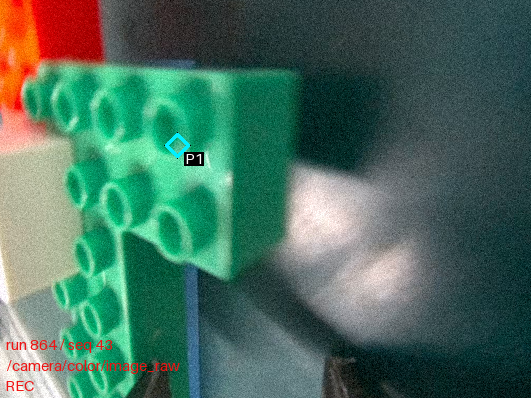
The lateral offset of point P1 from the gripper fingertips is 1.0 centimetres to the left.
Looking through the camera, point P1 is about 6.3 centimetres away.
